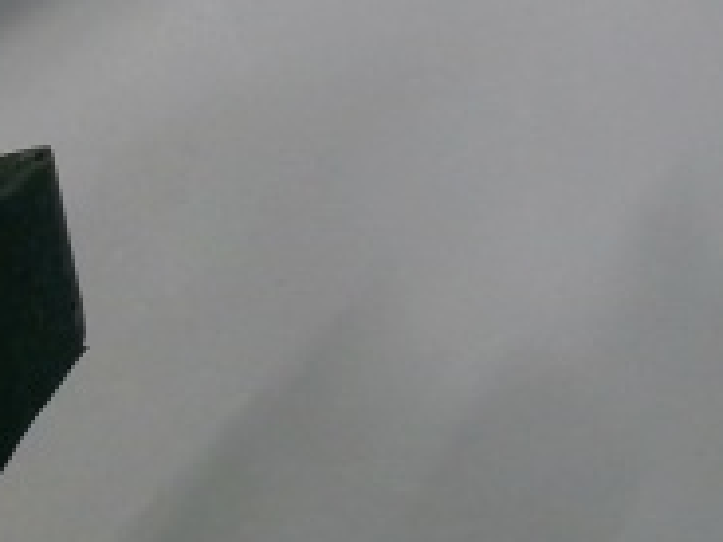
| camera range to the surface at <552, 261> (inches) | 5.5 |
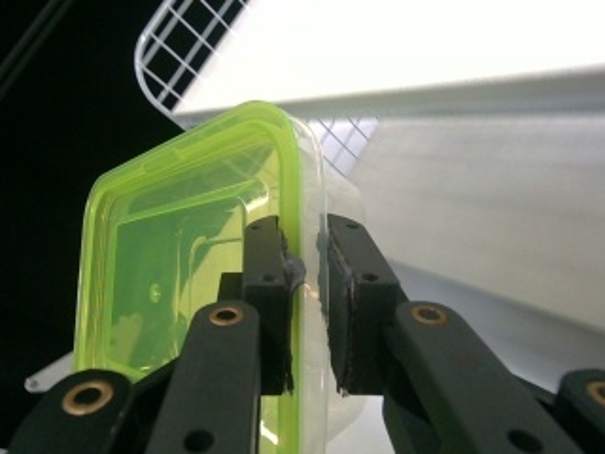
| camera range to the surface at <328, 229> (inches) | 4.1 |
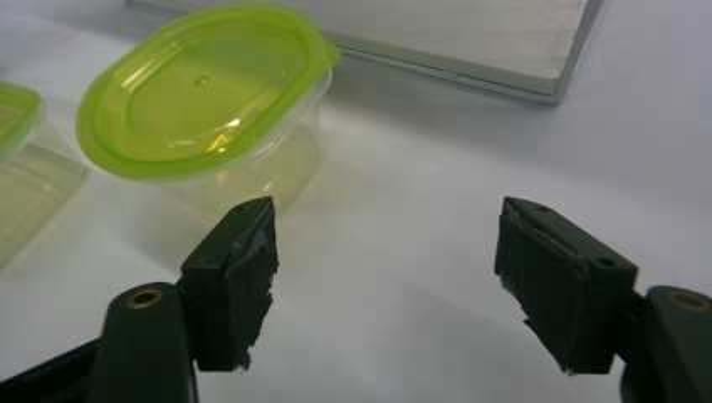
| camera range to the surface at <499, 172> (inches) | 6.8 |
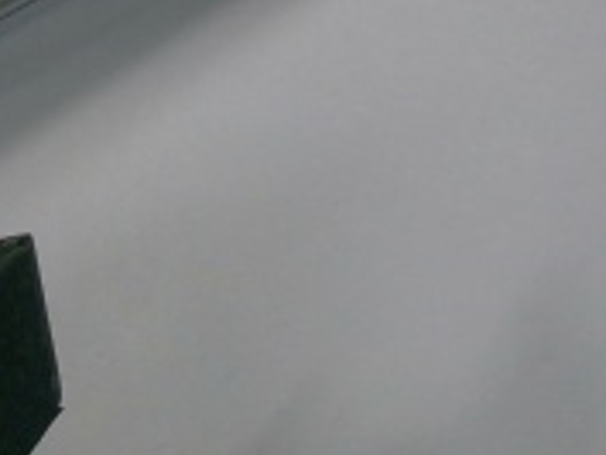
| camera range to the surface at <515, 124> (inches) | 7.1 |
